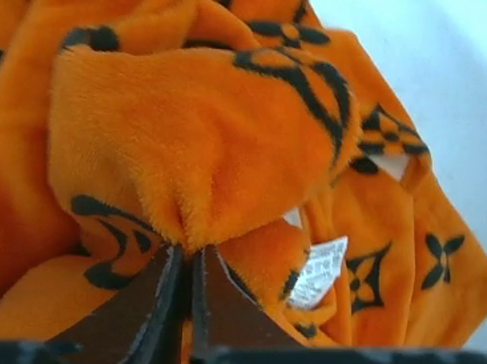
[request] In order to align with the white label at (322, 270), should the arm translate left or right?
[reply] right
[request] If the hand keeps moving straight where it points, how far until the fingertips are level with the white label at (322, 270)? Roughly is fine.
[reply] 3 in
